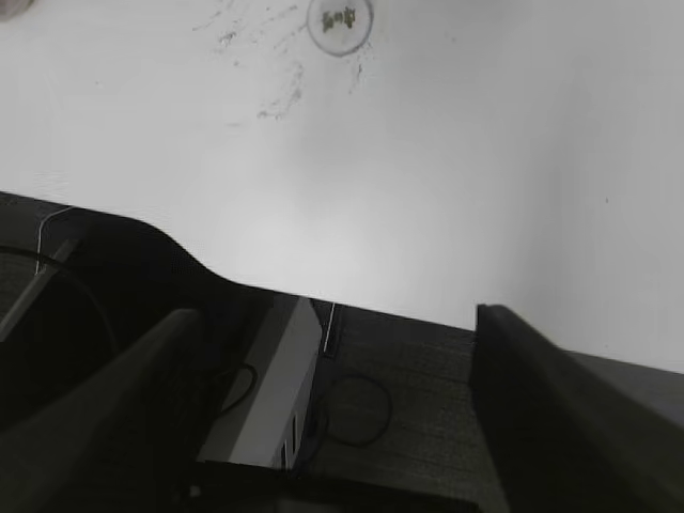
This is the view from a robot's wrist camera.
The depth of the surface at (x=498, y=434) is 105mm.
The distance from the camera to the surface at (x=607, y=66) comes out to 242mm.
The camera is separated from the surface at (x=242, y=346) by 716mm.
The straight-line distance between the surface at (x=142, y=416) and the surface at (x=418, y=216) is 197mm.
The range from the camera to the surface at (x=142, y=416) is 88mm.
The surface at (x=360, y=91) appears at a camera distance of 251mm.
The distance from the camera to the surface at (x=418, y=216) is 268mm.
